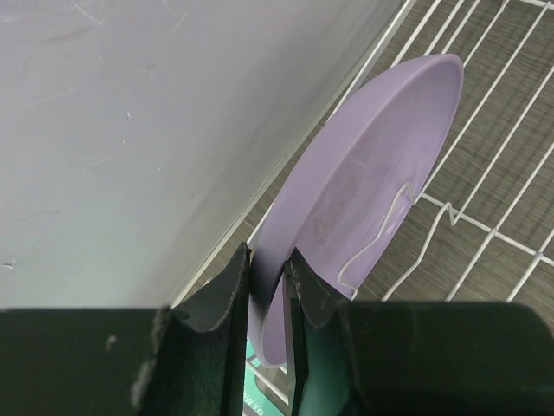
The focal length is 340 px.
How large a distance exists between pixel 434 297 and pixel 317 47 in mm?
242

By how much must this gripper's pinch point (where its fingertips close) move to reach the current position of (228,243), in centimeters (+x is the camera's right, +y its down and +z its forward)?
(-4.9, 1.8, 20.9)

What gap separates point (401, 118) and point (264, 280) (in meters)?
0.123

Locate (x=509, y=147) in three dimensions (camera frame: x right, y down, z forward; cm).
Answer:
(19.3, -5.2, 28.0)

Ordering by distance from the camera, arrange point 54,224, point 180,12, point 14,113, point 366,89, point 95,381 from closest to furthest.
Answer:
point 95,381 → point 366,89 → point 14,113 → point 180,12 → point 54,224

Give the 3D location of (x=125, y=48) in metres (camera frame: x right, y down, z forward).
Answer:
(-0.082, -0.088, 0.183)

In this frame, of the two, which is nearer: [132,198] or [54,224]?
[54,224]

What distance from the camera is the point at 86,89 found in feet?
0.592

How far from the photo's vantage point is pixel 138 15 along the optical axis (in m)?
0.177

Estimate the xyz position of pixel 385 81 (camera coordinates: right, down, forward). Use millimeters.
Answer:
(44, -52, 137)

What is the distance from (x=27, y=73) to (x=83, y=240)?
122 mm

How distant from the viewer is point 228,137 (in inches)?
11.56

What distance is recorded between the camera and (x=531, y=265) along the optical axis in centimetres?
22.7

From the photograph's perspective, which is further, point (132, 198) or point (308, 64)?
point (308, 64)

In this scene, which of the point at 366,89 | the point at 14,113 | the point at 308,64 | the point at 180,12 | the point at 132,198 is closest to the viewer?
the point at 366,89

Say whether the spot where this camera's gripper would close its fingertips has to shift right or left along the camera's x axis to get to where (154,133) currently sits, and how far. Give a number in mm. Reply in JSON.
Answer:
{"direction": "left", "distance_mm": 81}

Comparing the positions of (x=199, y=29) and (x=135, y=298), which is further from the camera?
(x=135, y=298)

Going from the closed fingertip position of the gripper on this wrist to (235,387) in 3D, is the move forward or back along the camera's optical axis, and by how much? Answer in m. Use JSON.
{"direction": "back", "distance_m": 0.079}

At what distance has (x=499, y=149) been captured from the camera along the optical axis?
0.928 ft

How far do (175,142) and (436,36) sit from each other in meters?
0.256

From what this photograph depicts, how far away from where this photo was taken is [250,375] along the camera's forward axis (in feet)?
1.031

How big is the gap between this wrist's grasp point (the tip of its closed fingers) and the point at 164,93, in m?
0.136

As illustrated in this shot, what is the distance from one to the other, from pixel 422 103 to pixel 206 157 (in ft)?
0.565

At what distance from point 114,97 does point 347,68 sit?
24.0 cm

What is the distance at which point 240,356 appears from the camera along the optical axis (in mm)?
79

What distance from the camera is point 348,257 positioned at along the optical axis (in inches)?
10.25

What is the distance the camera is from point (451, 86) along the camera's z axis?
18.8 cm
